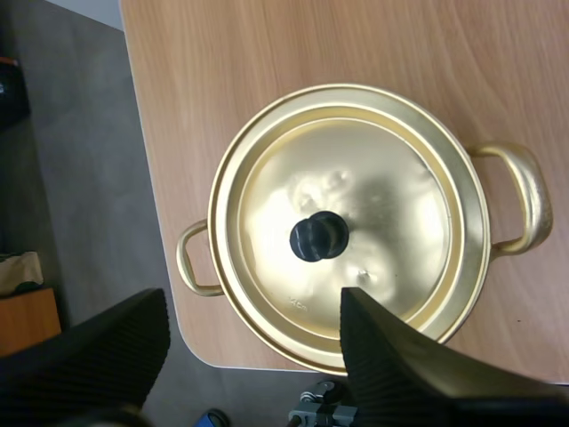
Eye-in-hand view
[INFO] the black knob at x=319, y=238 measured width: 3.2 cm
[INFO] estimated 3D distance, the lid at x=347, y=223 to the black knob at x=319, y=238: 3.0 cm
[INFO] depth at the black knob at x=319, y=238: 17.8 cm
